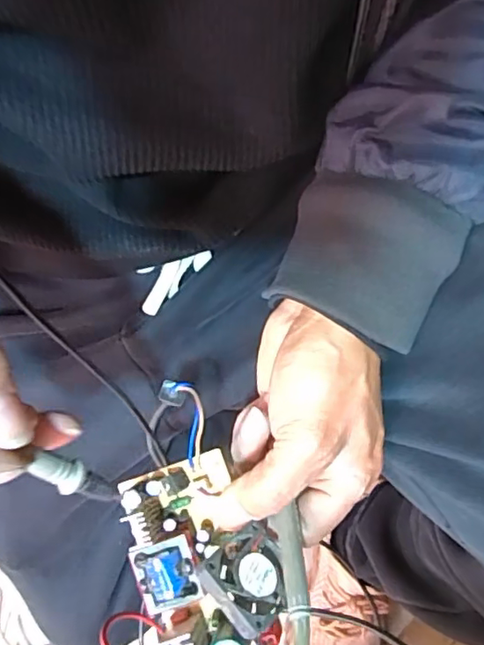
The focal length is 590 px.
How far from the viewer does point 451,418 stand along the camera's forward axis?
0.921 ft

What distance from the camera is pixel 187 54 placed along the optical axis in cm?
26.8

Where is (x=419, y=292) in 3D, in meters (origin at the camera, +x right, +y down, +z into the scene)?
(0.087, -0.014, 0.289)

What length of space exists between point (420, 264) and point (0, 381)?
0.632ft

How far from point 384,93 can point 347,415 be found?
0.488ft

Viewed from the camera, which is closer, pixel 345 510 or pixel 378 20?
pixel 378 20

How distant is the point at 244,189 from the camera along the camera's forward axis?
328mm

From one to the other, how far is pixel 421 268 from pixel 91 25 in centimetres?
17.6

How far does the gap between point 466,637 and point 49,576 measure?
32.5 centimetres

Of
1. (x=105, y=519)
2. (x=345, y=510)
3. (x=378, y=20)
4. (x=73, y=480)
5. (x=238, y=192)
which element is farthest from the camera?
(x=105, y=519)

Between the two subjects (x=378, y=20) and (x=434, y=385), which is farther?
(x=434, y=385)

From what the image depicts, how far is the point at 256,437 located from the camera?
30.4 centimetres

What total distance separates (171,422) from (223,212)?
0.149 m

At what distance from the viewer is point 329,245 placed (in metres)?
0.294

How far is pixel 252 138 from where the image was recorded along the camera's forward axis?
296 millimetres

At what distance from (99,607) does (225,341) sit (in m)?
0.289

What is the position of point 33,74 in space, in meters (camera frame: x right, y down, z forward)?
(-0.092, -0.108, 0.276)

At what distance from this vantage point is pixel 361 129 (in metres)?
0.281

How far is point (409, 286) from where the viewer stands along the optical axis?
285 millimetres

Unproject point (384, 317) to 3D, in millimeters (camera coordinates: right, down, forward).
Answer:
(68, -2, 281)

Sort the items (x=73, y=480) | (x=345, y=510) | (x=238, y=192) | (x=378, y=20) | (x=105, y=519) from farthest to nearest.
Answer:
(x=105, y=519) → (x=238, y=192) → (x=345, y=510) → (x=378, y=20) → (x=73, y=480)

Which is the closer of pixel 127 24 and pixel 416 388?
pixel 127 24

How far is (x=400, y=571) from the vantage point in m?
0.462
